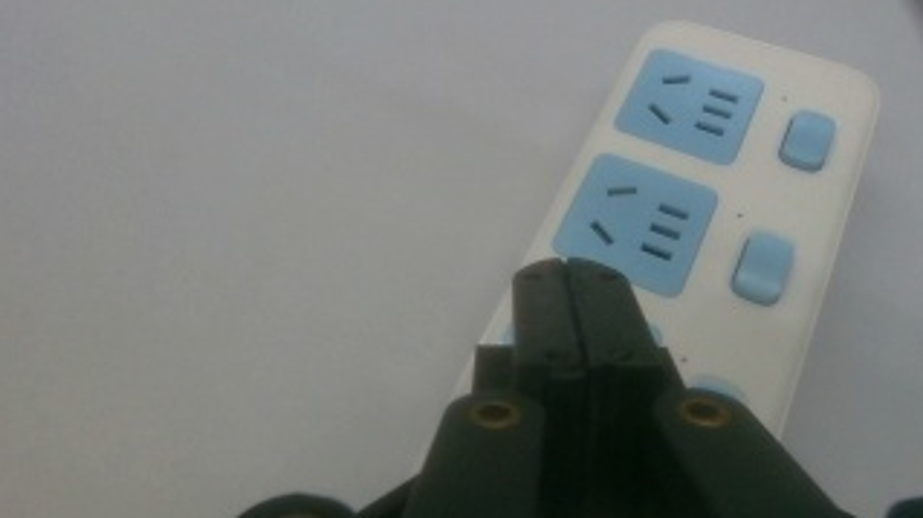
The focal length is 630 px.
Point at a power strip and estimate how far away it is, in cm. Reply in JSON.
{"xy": [707, 195], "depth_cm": 16.2}
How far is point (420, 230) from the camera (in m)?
0.198
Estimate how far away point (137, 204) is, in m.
0.202
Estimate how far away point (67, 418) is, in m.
0.174
